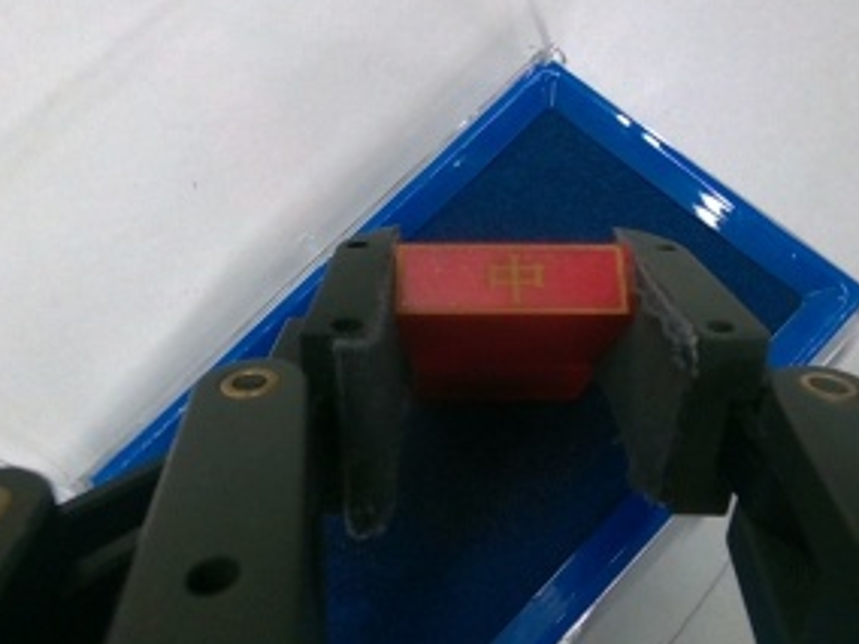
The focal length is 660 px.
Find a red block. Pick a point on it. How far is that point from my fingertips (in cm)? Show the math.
Where the fingertips would meet: pixel (489, 319), depth ≈ 10.8 cm
Red block: pixel (515, 309), depth ≈ 8.1 cm
Forward = object depth - fingertip depth = 8.1 - 10.8 = -2.7 cm
Right of the fingertips ≈ 0.2 cm
Down from the fingertips ≈ 0.0 cm
Total distance = √(forward² + right² + down²) = √((-2.7)² + 0.2² + 0.0²) = 2.7 cm
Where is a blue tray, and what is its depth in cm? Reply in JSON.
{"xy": [461, 594], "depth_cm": 11.5}
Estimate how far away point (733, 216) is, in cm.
13.0
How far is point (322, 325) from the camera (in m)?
0.07
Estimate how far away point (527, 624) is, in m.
0.11
